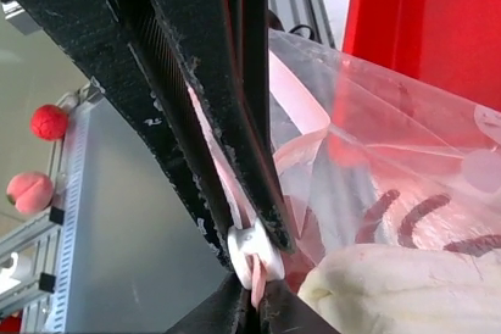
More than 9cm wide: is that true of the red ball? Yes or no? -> No.
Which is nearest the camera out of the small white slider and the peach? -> The small white slider.
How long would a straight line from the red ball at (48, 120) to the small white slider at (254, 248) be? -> 90.8cm.
